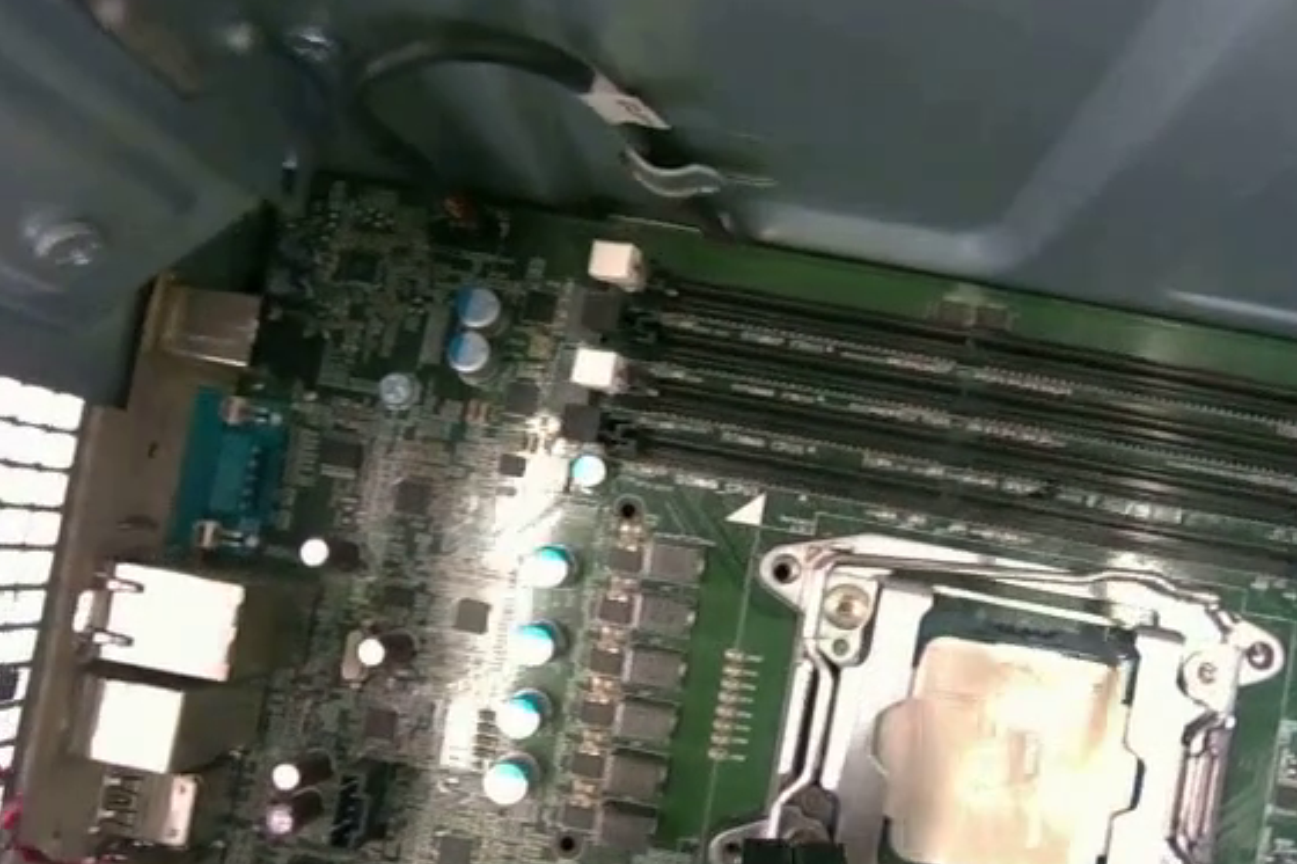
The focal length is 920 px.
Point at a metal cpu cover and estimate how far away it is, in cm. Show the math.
Pixel: (1043, 751)
Opposite edges: (786, 713), (1219, 780)
Span in pixels = √((1219 − 786)² + (780 − 713)²) = 438 px
Real span ≈ 8.3 cm
Depth = focal length × real span / span in pixels = 920 × 8.3 / 438 = 17.4 cm
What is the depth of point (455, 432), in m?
0.183
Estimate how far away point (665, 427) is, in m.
0.180
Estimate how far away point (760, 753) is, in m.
0.179
